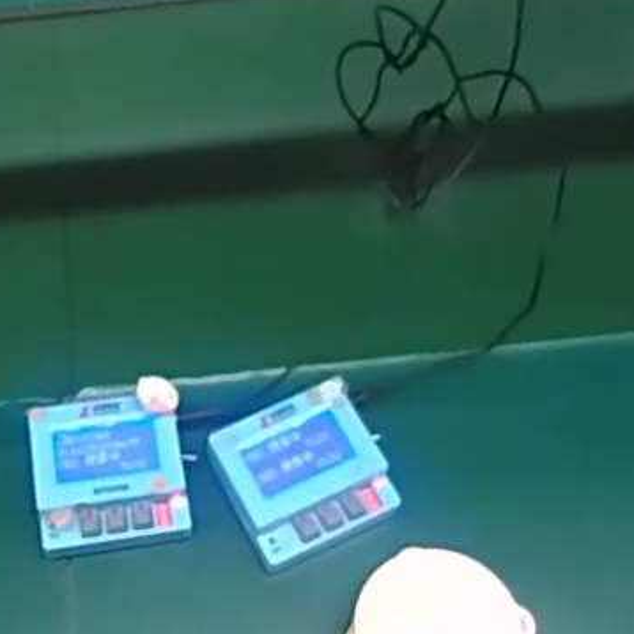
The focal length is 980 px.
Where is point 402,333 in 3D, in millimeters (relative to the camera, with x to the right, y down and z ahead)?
(69, 16, 838)

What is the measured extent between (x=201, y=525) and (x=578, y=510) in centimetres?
26.4

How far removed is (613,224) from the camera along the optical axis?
0.814 meters

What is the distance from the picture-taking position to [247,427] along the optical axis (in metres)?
0.678

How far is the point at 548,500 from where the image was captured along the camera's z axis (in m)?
0.715

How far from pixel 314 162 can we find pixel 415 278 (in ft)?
0.427

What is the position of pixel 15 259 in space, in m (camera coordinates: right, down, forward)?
(-0.247, -0.047, 0.787)

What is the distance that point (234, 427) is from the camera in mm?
677

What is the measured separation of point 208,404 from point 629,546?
0.308 metres

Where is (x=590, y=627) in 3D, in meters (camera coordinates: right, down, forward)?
(0.184, 0.213, 0.683)

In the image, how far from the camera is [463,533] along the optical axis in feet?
2.356

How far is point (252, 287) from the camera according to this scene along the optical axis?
0.836 m

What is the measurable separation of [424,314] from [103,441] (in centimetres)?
30.7

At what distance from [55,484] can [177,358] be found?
196 mm

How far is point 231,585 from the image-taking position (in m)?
0.670

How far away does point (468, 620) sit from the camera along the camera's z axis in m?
0.618

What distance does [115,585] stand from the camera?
652mm
